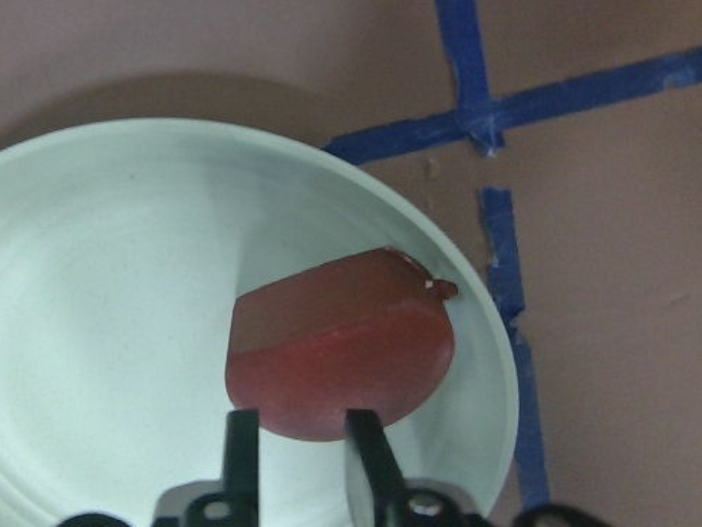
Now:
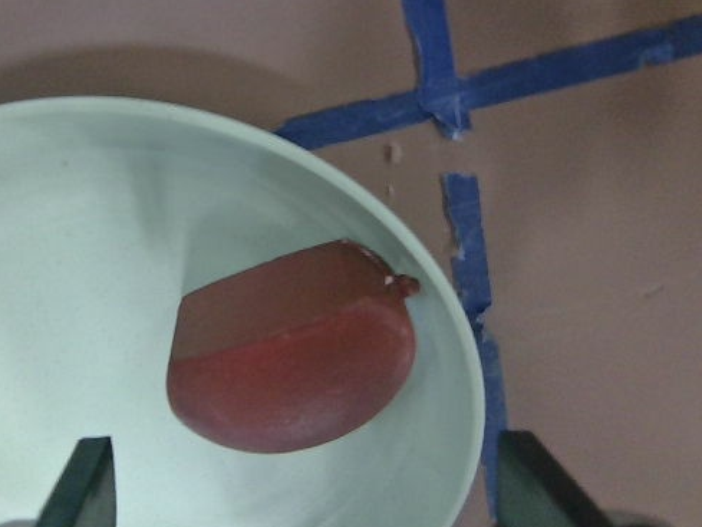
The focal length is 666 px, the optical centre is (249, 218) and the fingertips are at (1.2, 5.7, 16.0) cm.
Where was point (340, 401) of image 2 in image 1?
[385, 394]
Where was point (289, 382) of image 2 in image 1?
[338, 376]
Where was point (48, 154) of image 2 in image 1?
[117, 168]
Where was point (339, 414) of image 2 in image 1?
[384, 406]
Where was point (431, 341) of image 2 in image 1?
[468, 341]
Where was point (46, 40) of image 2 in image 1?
[117, 67]
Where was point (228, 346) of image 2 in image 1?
[283, 342]
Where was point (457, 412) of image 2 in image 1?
[492, 409]
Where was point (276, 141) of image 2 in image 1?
[324, 157]
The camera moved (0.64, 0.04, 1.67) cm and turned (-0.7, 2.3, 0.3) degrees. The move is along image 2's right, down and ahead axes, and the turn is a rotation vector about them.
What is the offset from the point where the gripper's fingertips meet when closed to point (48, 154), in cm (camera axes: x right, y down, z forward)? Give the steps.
Match in image 1: (117, 168)
Lens distortion: small
Without the rotation = (117, 168) rotated by (0.7, -2.3, -0.3) degrees = (89, 160)
Parallax in x = 89 − 48 = 41 px
Pixels from centre = 89 − 249 = -160 px
Depth = (focal length × move right − pixels from centre × move ahead) ÷ parallax = (666 × 0.64 − (-160) × 1.67) ÷ 41 = (426.24 − (-267.2)) ÷ 41 = 693.44 ÷ 41 = 16.9 cm
Right of the camera = (x − centre x) × depth ÷ focal length = (48 − 249) × 16.9 ÷ 666 = -5.1 cm
Down from the camera = (y − centre y) × depth ÷ focal length = (154 − 218) × 16.9 ÷ 666 = -1.6 cm
From the fingertips = (right, down, depth) − fingertips = (-5.1, -1.6, 16.9) − (1.2, 5.7, 16.0) = (-6.3, -7.3, 0.9) cm
Is that point where the fingertips would close? no
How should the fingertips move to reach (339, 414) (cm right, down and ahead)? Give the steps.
Match in image 1: (384, 406)
Lens distortion: small, but the point shifts too little to triangulate reliably
Depth ≈ 15.7 cm
Right of the camera = (x − centre x) × depth ÷ focal length = (339 − 249) × 15.7 ÷ 666 = 2.1 cm
Down from the camera = (y − centre y) × depth ÷ focal length = (414 − 218) × 15.7 ÷ 666 = 4.6 cm
From the fingertips = (right, down, depth) − fingertips = (2.1, 4.6, 15.7) − (1.2, 5.7, 16.0) = (0.9, -1.1, -0.3) cm
Is that point where the fingertips would close? maybe
